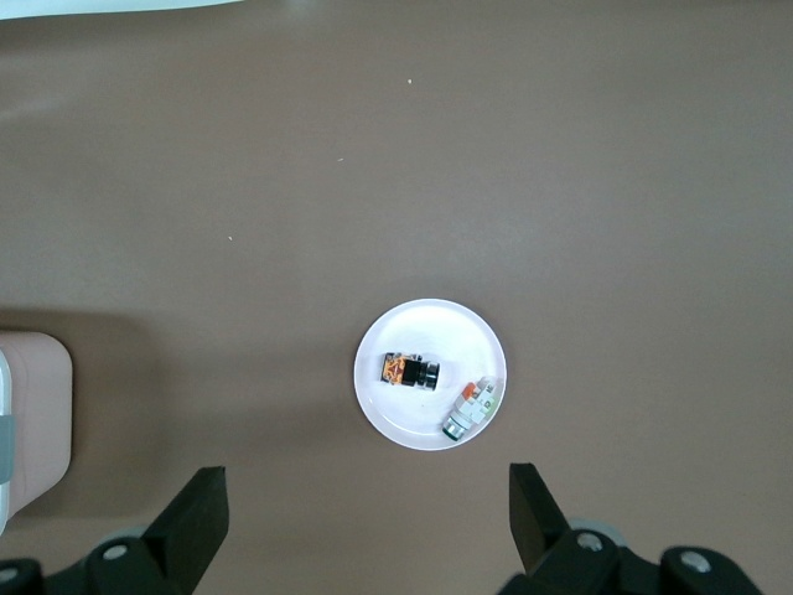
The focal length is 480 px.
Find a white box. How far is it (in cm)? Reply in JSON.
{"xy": [34, 362], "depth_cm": 51.4}
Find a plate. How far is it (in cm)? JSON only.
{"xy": [441, 331], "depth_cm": 59.0}
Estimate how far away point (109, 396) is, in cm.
59.7
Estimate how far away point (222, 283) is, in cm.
59.4
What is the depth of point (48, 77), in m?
0.588
